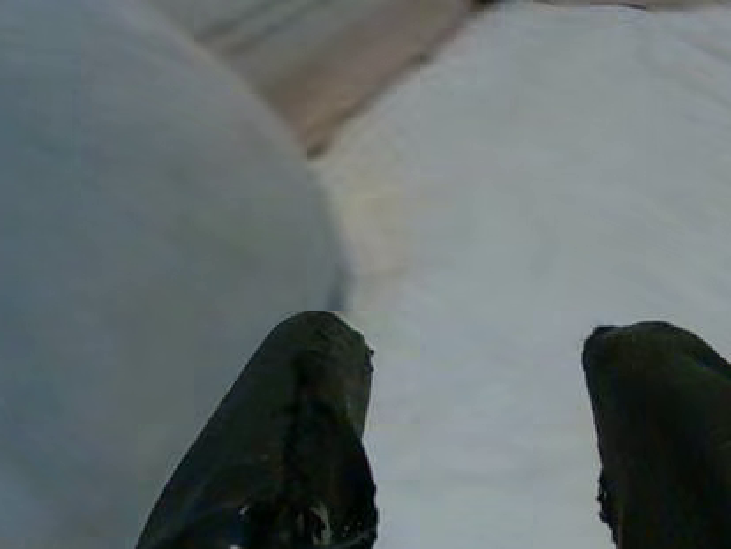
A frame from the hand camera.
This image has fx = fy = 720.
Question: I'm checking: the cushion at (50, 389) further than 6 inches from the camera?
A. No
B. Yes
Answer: B

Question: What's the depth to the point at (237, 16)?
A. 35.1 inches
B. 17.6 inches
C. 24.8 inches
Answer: C

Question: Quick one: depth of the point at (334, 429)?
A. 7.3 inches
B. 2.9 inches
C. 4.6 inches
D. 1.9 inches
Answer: B

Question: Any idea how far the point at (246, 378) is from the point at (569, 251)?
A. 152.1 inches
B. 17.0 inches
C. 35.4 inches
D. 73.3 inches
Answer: B

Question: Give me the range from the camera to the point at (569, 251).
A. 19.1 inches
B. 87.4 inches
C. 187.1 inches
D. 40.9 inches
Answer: A

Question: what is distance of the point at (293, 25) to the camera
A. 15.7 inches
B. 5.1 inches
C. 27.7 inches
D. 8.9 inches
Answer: C

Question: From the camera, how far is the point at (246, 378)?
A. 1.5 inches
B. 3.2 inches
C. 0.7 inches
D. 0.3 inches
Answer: B

